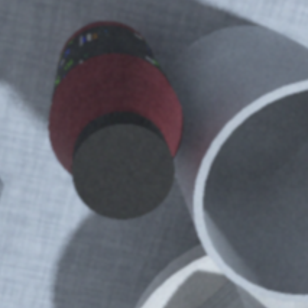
From where this photo was taken, how far away is the mug located at x=298, y=166?
(A) 32.2 cm
(B) 58.0 cm
(C) 104.5 cm
(D) 188.0 cm
Answer:
A
Need depth of the bottle located at x=115, y=113 from the camera.
(A) 12.2 cm
(B) 18.5 cm
(C) 28.0 cm
(D) 42.4 cm
Answer:
B
Tell me if the spot at pixel x=85, y=68 is farther away than the spot at pixel x=99, y=282.
(A) No
(B) Yes
Answer:
A
